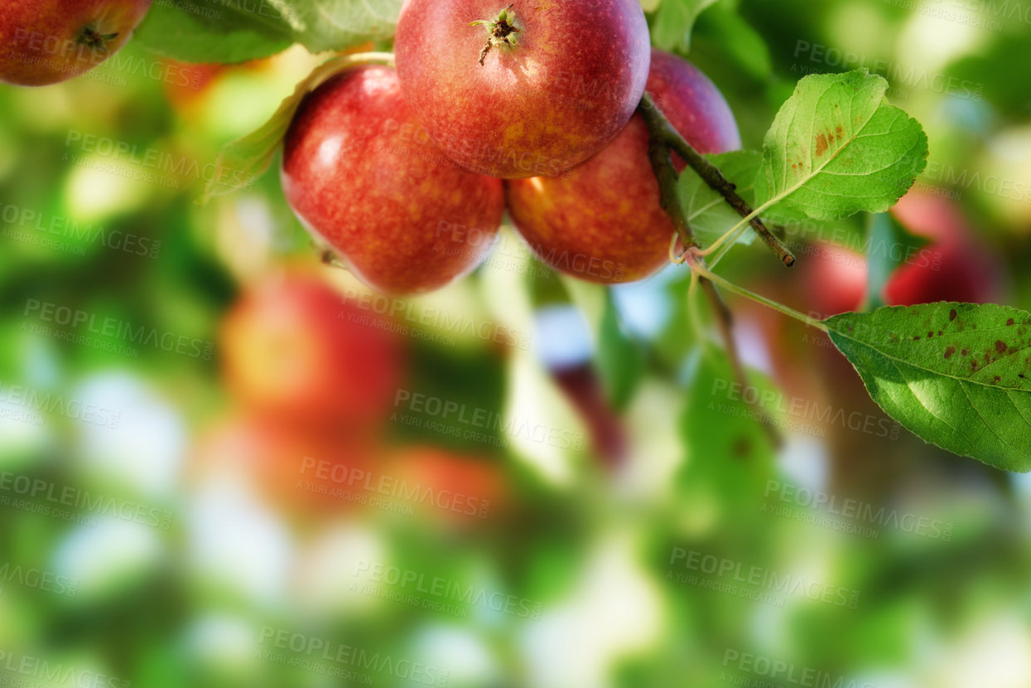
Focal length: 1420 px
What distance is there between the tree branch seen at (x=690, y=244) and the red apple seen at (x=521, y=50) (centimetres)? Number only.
6.8

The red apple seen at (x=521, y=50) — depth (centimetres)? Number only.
35.3

